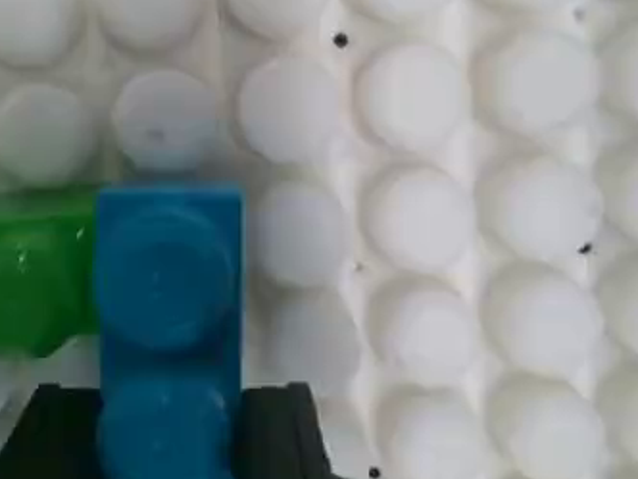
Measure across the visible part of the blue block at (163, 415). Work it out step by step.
True size: about 2.2 cm
Edges: (102, 415), (232, 415)
Apparent size = 232 - 102 = 130 px
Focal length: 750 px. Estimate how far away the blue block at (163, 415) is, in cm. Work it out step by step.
Distance from the camera = focal length * true size / apparent size = 750 * 2.2 / 130 = 12.7 cm
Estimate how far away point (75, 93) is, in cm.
19.1
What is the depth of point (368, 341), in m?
0.206
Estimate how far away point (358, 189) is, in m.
0.197
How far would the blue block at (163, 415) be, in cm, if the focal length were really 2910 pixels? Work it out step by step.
Distance from the camera = focal length * true size / apparent size = 2910 * 2.2 / 130 = 49.2 cm
